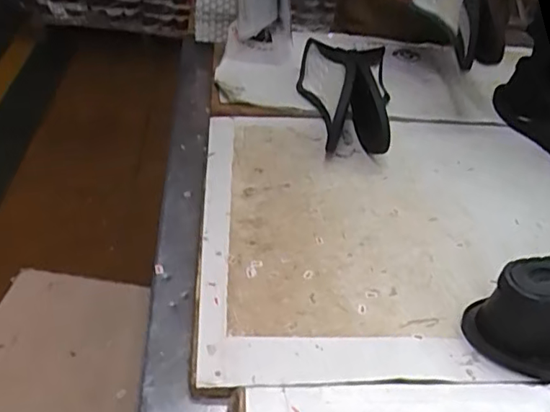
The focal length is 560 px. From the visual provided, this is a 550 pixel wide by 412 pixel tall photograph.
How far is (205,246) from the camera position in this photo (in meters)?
0.565

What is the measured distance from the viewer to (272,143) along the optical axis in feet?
2.391

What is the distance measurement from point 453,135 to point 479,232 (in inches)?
7.91

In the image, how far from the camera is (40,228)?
1.683 metres

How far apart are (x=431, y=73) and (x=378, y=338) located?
0.557 meters

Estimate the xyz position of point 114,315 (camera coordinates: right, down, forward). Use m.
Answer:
(-0.225, 0.153, 0.786)

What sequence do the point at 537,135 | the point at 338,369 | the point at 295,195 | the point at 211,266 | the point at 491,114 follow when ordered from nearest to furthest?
the point at 338,369 → the point at 211,266 → the point at 295,195 → the point at 537,135 → the point at 491,114

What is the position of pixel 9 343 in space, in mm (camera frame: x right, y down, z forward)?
(-353, 183, 747)

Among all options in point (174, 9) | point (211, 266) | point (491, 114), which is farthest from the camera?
point (174, 9)

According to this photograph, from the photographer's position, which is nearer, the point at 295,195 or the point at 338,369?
the point at 338,369

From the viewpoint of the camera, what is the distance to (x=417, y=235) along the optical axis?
60.1 cm

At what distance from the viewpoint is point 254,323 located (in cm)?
49.6

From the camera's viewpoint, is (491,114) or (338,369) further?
(491,114)

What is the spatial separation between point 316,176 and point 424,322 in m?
0.233

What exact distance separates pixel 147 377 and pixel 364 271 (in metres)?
0.227

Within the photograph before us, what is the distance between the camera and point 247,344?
0.479m

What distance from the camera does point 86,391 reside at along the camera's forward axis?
71.1cm

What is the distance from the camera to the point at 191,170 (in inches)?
26.93

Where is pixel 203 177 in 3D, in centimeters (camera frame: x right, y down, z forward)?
(-8.5, -3.4, 66.7)

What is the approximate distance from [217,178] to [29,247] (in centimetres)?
119.4

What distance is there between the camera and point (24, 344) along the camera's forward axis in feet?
2.456

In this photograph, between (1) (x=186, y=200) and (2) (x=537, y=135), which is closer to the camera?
(1) (x=186, y=200)

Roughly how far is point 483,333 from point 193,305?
10.30 inches
